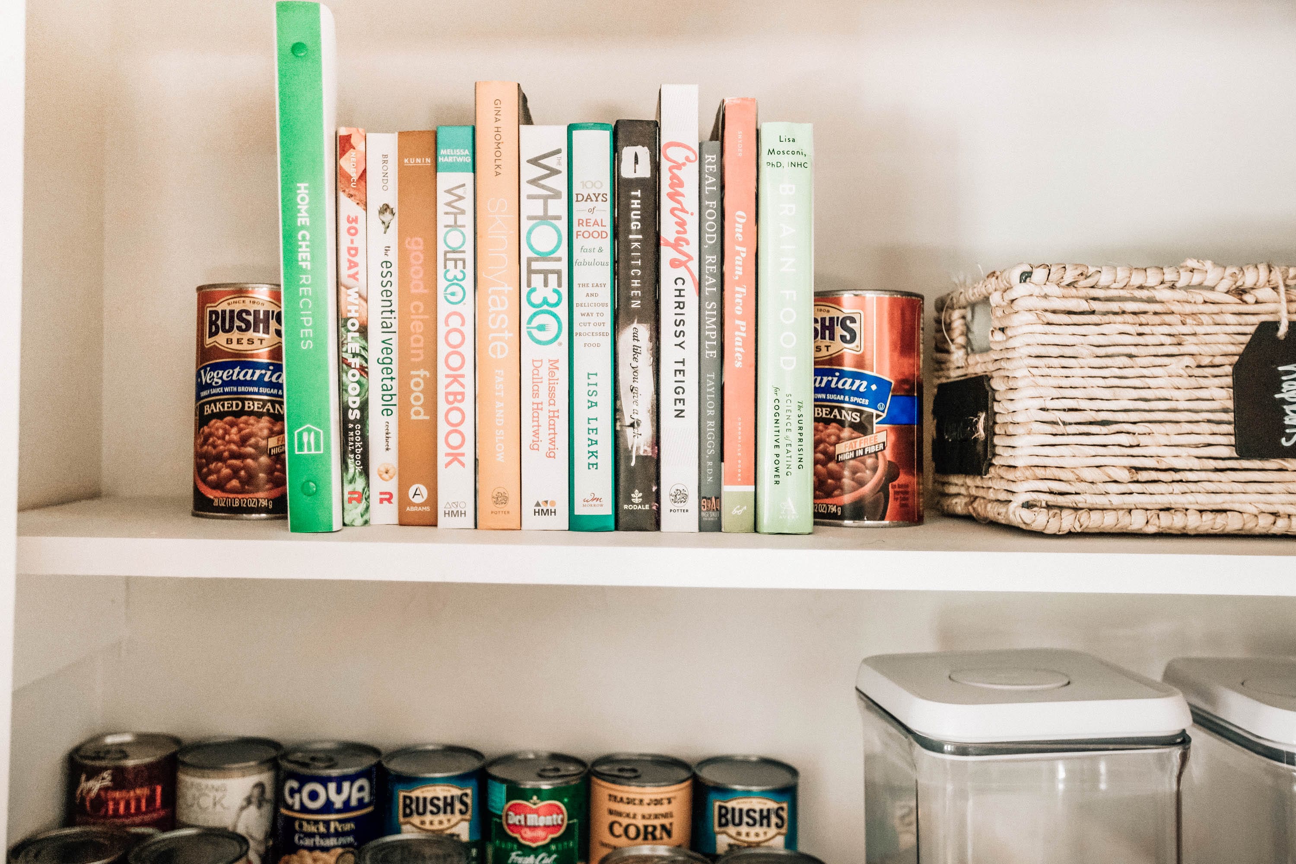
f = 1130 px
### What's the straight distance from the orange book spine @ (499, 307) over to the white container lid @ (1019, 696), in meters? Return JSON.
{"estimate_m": 0.348}

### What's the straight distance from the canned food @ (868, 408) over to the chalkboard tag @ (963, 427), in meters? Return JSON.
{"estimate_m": 0.071}

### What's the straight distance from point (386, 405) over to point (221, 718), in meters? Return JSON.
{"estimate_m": 0.292}

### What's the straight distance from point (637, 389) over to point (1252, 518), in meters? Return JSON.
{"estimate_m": 0.344}

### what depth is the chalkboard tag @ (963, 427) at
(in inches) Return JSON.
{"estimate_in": 26.5}

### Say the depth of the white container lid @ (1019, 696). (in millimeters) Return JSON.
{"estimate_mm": 593}

